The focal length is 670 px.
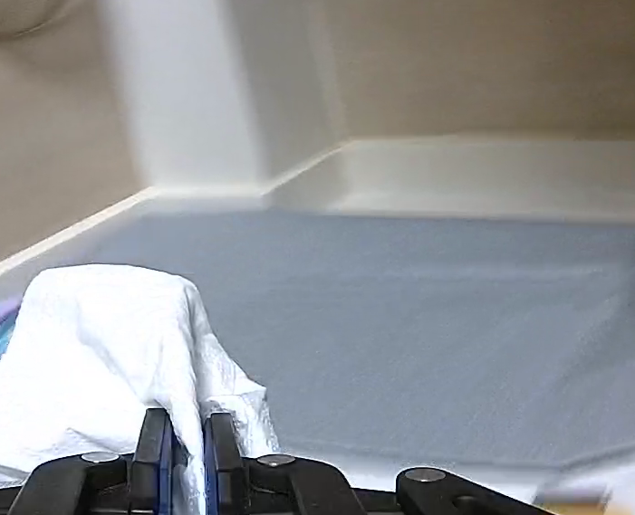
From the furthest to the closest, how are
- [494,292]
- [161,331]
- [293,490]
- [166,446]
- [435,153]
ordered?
[435,153] > [494,292] > [161,331] > [166,446] > [293,490]

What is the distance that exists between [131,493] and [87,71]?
60.5cm

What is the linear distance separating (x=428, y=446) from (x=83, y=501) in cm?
25.6

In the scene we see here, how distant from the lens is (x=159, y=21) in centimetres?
60.5

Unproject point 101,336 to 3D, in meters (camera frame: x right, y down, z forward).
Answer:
(-0.056, 0.021, 0.169)

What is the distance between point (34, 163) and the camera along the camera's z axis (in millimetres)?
577

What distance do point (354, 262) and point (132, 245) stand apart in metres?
0.222

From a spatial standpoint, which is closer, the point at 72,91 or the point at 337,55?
the point at 72,91

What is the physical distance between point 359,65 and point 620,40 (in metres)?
0.274

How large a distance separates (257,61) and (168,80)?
0.301ft

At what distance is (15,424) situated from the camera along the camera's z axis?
15.8cm

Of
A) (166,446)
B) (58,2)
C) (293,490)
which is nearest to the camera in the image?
(293,490)

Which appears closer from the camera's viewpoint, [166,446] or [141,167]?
[166,446]

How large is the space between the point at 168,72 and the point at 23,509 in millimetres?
602

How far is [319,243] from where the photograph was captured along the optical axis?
564mm

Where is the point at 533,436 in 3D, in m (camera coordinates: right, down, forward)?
(0.106, 0.084, 0.307)

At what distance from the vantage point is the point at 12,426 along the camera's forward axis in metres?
0.158

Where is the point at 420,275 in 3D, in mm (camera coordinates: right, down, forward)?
(76, 13, 495)

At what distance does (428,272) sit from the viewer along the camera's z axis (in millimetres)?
496

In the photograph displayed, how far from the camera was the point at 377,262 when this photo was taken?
523 mm

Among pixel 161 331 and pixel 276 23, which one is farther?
pixel 276 23

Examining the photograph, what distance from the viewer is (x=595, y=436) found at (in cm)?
29.0

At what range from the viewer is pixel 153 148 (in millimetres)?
677
